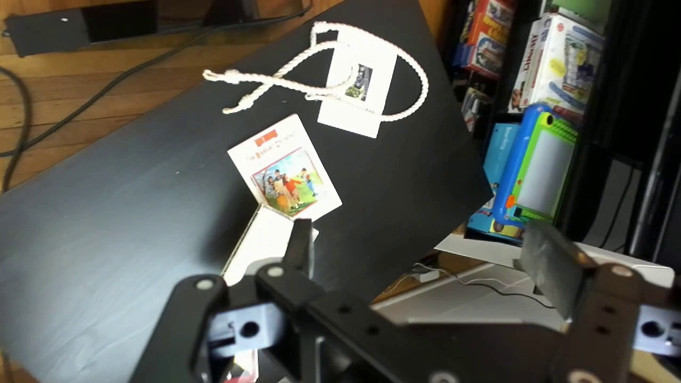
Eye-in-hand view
Operator: Which is closer to where the photo was taken from, point (14, 321) or point (478, 280)?
A: point (478, 280)
B: point (14, 321)
Robot: B: point (14, 321)
Operator: Find the distance between the book located at (263, 234) and the camera.
A: 122.3 cm
B: 60.7 cm
Robot: B: 60.7 cm
Operator: Give the depth of point (292, 299) relative to the camera.
A: 28.5 cm
B: 10.0 cm
C: 16.8 cm
Robot: B: 10.0 cm
Operator: Could you check if point (325, 131) is closer to the camera than 100 cm?
A: No
B: Yes
Robot: B: Yes
Operator: What depth would a depth sensor at the camera report for point (529, 154)?
A: 173.1 cm
B: 102.8 cm
Robot: B: 102.8 cm
Operator: Which is closer to the camera if you compare point (178, 363) and point (332, 29)?
A: point (332, 29)
B: point (178, 363)
Robot: B: point (178, 363)
